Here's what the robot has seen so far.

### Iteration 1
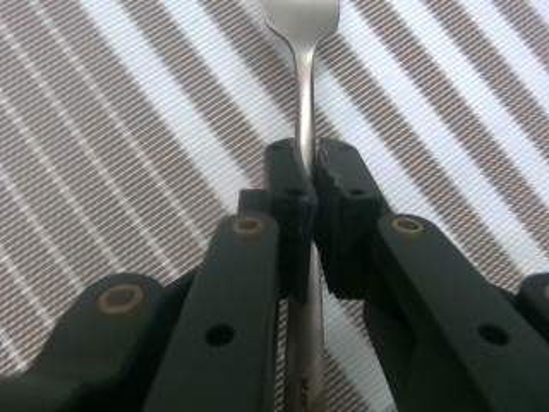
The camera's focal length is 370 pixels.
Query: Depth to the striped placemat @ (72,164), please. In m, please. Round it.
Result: 0.12 metres
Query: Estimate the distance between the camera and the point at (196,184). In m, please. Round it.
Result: 0.12 metres

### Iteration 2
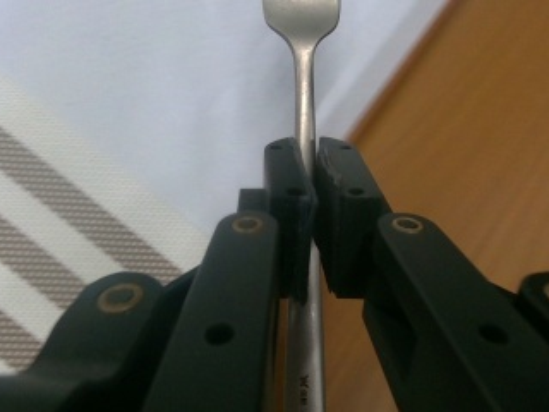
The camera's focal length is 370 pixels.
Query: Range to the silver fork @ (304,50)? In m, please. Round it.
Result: 0.12 metres
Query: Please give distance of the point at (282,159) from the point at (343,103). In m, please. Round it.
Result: 0.06 metres
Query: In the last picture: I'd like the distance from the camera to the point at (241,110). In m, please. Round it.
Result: 0.14 metres
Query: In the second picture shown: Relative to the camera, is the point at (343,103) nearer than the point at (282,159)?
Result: No

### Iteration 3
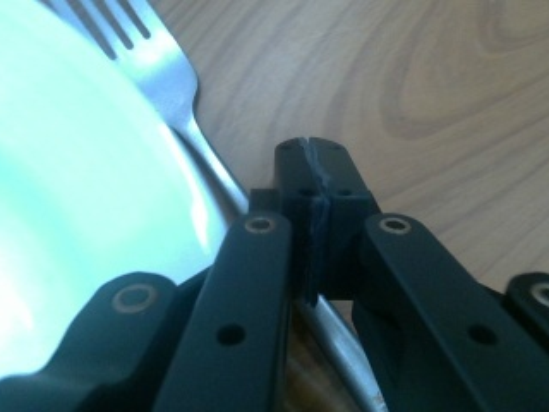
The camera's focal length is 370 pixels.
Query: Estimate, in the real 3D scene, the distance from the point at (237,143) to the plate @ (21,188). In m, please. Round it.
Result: 0.05 metres
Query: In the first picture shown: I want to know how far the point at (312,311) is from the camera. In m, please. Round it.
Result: 0.09 metres
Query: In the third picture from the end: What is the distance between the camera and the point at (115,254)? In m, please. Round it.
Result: 0.11 metres
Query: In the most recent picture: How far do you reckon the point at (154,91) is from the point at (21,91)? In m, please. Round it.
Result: 0.03 metres
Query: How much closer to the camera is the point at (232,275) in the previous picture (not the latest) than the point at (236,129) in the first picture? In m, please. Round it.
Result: 0.06 metres
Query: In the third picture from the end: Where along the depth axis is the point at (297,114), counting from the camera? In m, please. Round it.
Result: 0.11 metres
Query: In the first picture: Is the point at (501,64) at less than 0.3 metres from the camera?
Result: Yes
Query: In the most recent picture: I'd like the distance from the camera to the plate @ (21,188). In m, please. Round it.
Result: 0.08 metres
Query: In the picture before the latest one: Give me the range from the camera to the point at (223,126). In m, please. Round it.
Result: 0.14 metres
